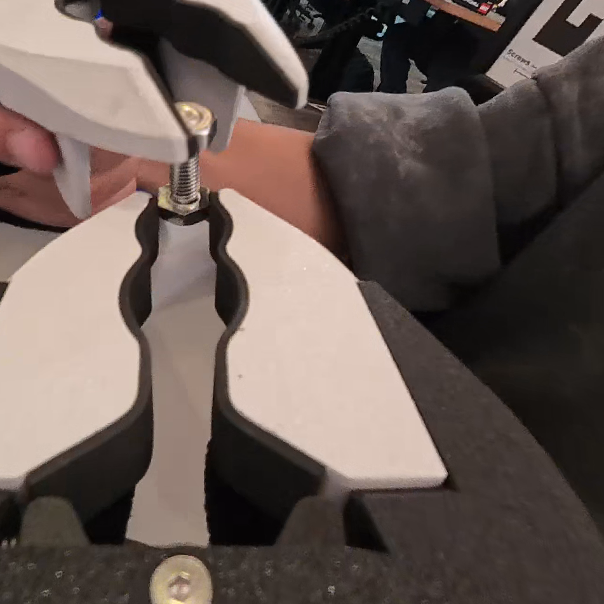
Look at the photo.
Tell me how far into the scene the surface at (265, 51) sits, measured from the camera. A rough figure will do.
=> 0.12 metres
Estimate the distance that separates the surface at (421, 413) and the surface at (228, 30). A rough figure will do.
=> 0.10 metres
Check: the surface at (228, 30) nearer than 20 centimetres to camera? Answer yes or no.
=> Yes
